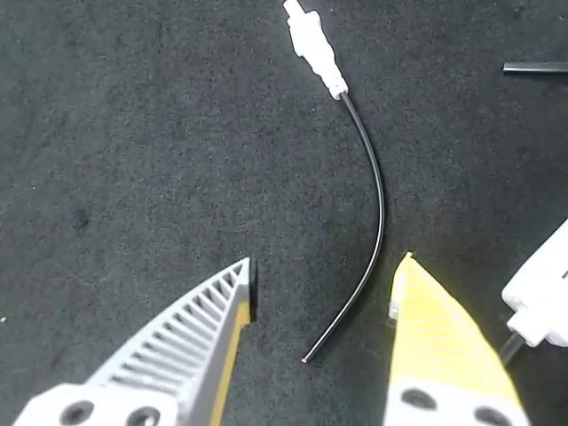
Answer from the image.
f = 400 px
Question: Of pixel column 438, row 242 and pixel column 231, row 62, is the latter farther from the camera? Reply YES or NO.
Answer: YES

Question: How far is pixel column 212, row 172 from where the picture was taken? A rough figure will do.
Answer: 7 in

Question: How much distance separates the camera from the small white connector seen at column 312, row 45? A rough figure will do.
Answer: 7 in

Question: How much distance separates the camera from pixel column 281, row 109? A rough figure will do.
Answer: 8 in

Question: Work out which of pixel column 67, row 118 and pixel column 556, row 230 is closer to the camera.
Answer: Pixel column 556, row 230

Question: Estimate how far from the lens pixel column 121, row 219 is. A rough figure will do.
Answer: 7 in

